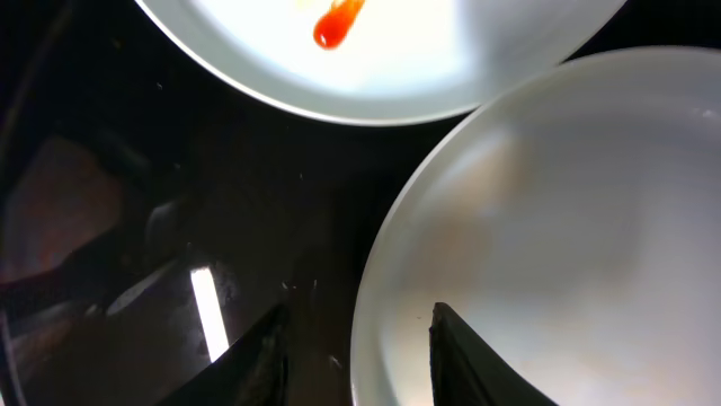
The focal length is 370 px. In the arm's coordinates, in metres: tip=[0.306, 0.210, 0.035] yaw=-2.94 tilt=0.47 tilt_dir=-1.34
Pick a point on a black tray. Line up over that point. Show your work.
Black tray: pixel (169, 224)
Going straight down, the gripper lands at: (358, 300)
Error right in the image ≈ -0.072 m
Error up in the image ≈ 0.027 m
Image right, in the arm's axes = (cos(yaw), sin(yaw)) = (cos(-2.94), sin(-2.94)) = (-0.980, -0.200)
Image up, in the arm's axes = (-sin(yaw), cos(yaw)) = (0.200, -0.980)
Move = error right · image right + error up · image up = -0.072 · (-0.980, -0.200) + 0.027 · (0.200, -0.980) = (0.076, -0.012) m
New position = tip + move = (0.306, 0.210) + (0.076, -0.012) = (0.382, 0.198) m
Distance to move = √(0.076² + (-0.012)²) = 0.077 m
Lined up before the move (within 0.02 m)? 0.077 ≥ 0.02, so no
